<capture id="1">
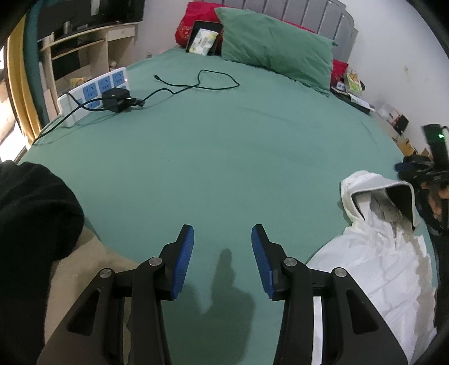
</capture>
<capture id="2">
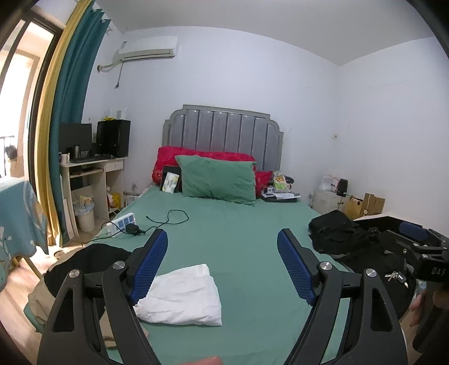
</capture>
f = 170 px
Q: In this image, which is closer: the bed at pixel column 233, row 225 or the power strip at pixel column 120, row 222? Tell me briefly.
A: It looks like the power strip is nearer.
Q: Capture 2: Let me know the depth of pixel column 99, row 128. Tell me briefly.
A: It's 62.9 inches away.
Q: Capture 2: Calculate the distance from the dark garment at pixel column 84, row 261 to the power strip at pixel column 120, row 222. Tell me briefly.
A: Just about 14.4 inches.
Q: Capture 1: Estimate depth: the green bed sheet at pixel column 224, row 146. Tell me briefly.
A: I'd say 10.3 inches.
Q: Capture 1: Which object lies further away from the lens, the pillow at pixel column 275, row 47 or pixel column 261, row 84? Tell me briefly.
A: The pillow at pixel column 275, row 47 is more distant.
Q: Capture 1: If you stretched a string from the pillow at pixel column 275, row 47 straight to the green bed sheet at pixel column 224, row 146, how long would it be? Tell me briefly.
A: The distance is about 30.2 inches.
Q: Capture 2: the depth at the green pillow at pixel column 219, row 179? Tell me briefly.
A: It's roughly 55.0 inches from the lens.
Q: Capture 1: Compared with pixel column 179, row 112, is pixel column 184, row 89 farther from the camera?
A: yes
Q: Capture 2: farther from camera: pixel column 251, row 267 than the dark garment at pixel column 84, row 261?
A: yes
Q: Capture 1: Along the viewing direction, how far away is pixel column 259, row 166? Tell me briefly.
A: That's 9.7 inches.
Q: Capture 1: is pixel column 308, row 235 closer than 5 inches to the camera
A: no
